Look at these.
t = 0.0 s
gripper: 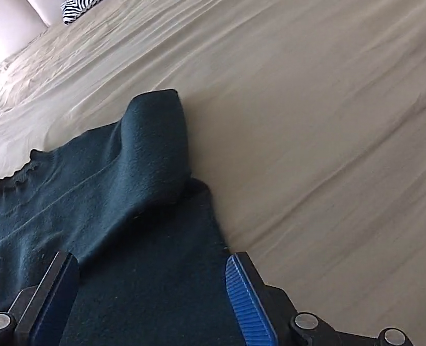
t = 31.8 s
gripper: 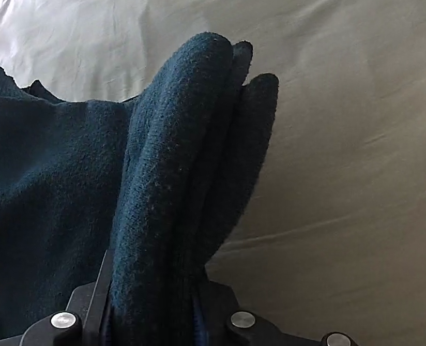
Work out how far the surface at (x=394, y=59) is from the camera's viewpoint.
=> Approximately 10.1 in.
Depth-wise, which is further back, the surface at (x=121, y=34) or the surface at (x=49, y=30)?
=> The surface at (x=49, y=30).
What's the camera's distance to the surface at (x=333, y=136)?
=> Approximately 9.9 in.
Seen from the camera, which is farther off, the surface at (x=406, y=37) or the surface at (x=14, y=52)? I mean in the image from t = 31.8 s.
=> The surface at (x=14, y=52).
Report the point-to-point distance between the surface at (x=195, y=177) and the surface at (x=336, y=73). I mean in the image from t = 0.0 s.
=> Approximately 6.7 in.
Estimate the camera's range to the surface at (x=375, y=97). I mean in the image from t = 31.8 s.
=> Approximately 9.9 in.
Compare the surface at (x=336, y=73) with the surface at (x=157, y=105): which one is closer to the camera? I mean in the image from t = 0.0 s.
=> The surface at (x=336, y=73).
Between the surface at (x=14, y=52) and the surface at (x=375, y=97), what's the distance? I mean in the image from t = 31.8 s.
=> Approximately 25.8 in.
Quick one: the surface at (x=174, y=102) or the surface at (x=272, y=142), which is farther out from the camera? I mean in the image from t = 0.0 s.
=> The surface at (x=174, y=102).
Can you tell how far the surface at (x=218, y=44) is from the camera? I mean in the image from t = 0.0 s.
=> Approximately 17.1 in.
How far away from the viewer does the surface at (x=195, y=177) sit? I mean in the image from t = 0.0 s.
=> Approximately 11.2 in.
